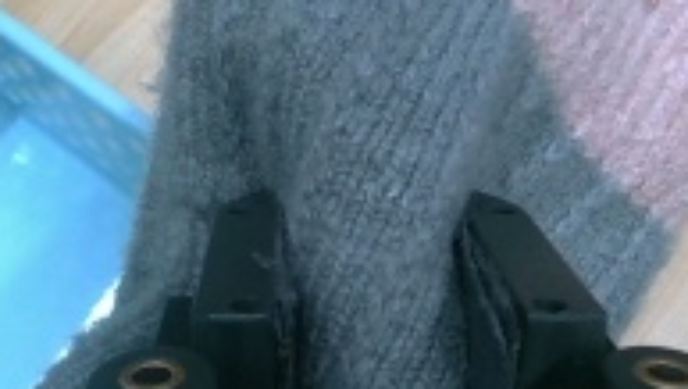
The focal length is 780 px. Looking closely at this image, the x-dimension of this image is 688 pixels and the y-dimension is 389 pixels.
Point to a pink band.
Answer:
(650, 55)

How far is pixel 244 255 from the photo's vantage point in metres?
0.09

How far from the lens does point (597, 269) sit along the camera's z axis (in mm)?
113

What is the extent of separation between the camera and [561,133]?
0.11 m

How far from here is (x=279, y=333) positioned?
82mm

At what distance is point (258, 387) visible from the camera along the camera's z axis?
0.08 meters

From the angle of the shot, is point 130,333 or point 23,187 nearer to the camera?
point 130,333

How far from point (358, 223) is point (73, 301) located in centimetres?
21.1

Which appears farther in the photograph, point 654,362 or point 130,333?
point 130,333

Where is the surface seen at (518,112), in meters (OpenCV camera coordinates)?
(0.024, -0.011, 0.110)

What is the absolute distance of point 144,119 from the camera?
0.21 metres

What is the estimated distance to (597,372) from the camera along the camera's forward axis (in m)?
0.07

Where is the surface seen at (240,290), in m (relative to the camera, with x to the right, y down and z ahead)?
(-0.011, 0.010, 0.083)

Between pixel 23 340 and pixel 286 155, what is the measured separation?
0.691ft

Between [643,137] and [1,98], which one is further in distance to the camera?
[1,98]

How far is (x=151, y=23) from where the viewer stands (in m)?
0.32

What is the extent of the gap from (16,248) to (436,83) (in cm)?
23.3

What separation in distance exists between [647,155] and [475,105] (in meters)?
0.03
